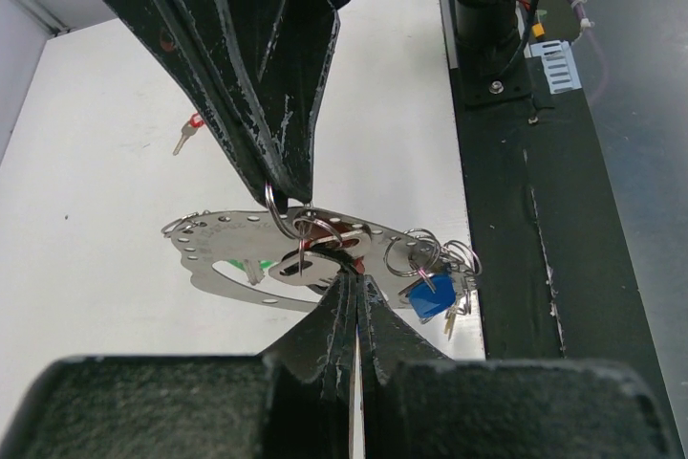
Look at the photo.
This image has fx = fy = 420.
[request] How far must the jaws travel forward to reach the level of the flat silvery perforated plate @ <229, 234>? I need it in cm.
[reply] approximately 2.0 cm
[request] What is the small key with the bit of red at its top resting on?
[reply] It is resting on the white surface.
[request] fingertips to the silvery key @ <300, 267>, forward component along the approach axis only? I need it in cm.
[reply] approximately 1.6 cm
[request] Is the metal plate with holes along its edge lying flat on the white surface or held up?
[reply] It looks held up at the gripper fingers rather than lying flat on the surface.
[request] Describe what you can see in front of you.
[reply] Your dark, scuffed gripper fingers are at a silvery metal plate with holes along its edge, which has metal rings and keys hanging from it, including one with a blue head. Behind it is a white surface with another key lying on it. To the right is a black strip with a dark fixture bolted to it, and a grey floor beyond.
